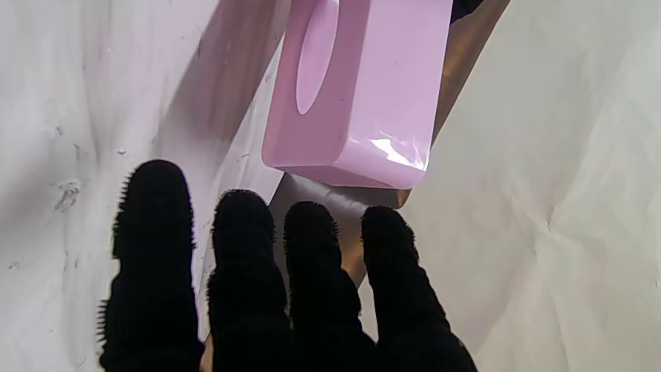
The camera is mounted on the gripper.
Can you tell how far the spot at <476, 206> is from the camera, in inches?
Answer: It's roughly 21.8 in from the lens.
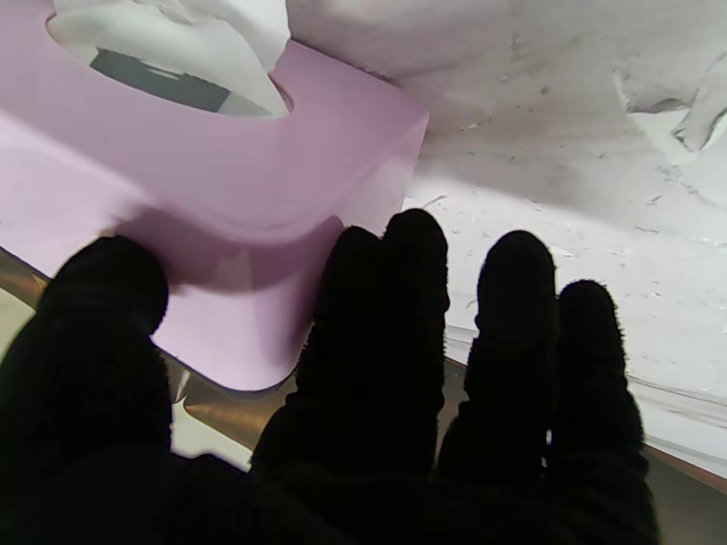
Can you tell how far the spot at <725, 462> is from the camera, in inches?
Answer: It's roughly 13.4 in from the lens.
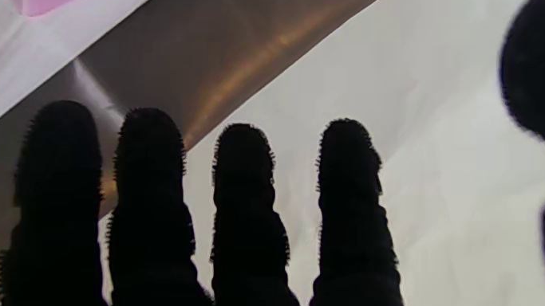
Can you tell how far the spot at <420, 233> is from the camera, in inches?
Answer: It's roughly 25.0 in from the lens.
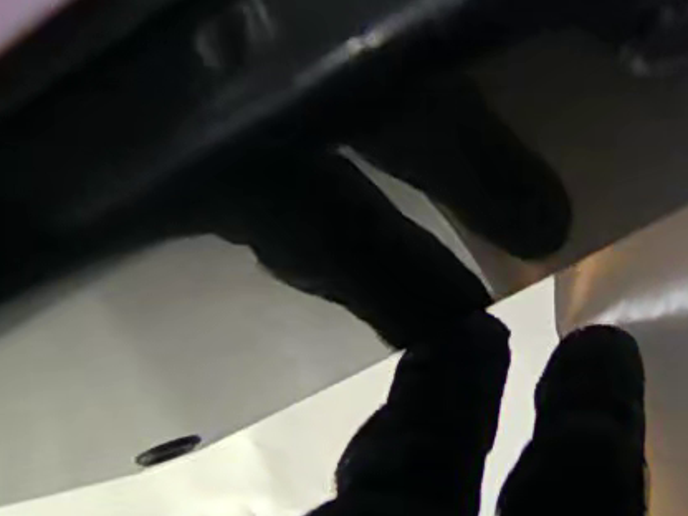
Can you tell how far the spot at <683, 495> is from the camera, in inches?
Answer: It's roughly 19.0 in from the lens.
